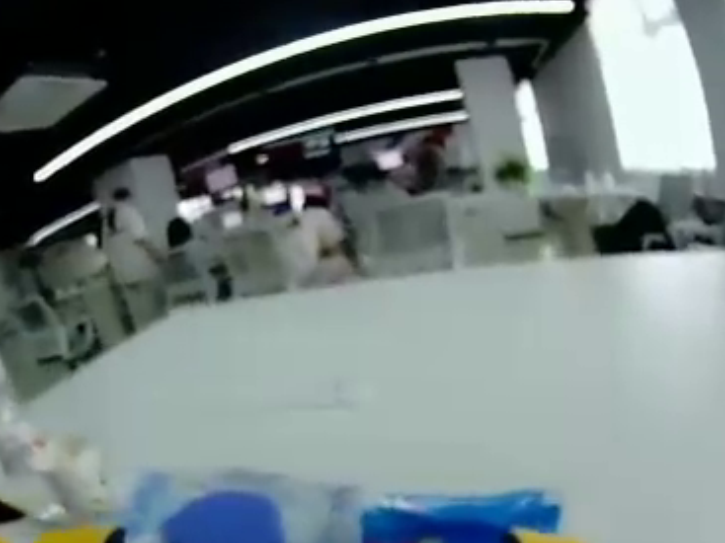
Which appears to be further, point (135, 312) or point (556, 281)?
point (135, 312)

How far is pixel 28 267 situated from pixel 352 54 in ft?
16.203

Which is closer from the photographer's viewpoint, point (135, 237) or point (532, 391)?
point (532, 391)

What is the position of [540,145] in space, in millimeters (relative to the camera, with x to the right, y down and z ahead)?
(2559, -1891, 5473)

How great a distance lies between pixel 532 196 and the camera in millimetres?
3199

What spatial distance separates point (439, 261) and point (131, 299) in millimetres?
2712

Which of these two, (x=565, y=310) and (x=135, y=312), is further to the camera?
(x=135, y=312)

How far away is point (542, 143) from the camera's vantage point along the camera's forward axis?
18.117 feet

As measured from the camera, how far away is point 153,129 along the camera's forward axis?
4830 millimetres

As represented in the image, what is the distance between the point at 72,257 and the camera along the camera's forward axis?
168.37 inches

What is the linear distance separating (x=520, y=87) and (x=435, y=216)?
4513 mm

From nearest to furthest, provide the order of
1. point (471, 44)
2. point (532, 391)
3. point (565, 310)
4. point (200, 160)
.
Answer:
1. point (532, 391)
2. point (565, 310)
3. point (200, 160)
4. point (471, 44)

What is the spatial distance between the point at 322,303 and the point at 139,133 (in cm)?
511.0

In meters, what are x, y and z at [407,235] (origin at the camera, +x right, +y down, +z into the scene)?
(0.248, -0.197, 2.274)

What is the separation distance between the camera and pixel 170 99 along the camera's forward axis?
3.868 meters

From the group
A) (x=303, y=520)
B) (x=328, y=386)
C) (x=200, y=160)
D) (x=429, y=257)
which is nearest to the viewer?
(x=303, y=520)

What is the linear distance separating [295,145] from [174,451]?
331.0 centimetres

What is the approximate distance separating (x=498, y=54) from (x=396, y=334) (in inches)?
227.30

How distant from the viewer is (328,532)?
0.824 feet

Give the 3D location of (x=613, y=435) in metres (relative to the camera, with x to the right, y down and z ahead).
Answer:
(0.234, 0.133, 0.310)

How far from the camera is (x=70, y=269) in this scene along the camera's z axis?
424.1 cm

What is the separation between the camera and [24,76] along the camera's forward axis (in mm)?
1982

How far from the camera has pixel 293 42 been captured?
140.31 inches
